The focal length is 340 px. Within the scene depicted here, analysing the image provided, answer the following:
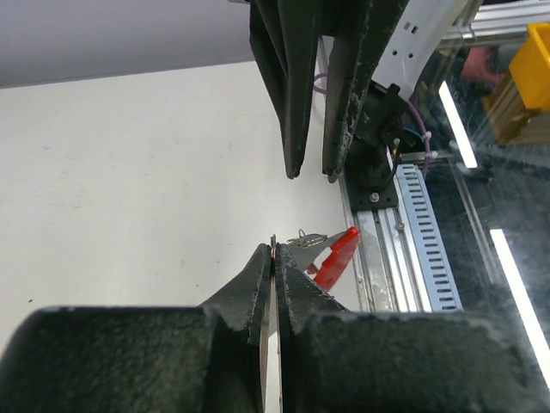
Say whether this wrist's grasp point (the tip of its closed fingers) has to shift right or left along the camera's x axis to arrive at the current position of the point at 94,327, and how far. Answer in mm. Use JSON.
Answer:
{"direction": "left", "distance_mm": 18}

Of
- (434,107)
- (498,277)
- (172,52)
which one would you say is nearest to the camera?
(498,277)

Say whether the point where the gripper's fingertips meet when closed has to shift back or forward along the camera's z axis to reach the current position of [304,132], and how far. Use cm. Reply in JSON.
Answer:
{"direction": "back", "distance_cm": 2.1}

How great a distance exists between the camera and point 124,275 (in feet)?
1.549

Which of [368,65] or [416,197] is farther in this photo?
[416,197]

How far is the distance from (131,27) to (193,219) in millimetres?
405

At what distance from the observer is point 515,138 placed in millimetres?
532

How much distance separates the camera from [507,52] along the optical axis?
61.9 centimetres

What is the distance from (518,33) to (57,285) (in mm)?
908

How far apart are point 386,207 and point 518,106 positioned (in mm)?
309

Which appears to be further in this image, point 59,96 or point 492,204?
point 59,96

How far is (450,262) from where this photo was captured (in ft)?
1.472

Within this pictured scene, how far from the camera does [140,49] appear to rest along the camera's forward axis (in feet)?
2.193

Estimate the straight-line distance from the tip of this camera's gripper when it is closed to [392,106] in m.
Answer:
0.315

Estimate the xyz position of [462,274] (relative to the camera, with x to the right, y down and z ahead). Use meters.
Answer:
(0.247, 0.086, 0.440)

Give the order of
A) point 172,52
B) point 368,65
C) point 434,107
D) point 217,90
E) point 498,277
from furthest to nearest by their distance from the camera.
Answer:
point 172,52, point 217,90, point 434,107, point 498,277, point 368,65

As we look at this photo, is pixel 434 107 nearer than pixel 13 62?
Yes

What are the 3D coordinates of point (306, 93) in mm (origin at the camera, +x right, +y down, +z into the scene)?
(11, -42, 122)

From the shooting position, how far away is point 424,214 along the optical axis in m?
0.483

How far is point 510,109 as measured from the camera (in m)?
0.558

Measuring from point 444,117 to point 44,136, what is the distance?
0.704m

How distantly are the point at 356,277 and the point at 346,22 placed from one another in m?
0.373

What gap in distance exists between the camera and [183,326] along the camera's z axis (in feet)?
0.110

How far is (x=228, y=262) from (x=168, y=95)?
35.7 cm

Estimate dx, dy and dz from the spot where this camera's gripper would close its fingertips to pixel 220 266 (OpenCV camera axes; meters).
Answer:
(-0.077, 0.060, 0.320)

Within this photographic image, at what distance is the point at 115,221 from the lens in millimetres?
513

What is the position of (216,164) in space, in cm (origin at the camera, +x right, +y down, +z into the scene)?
(-9.6, -7.3, 54.9)
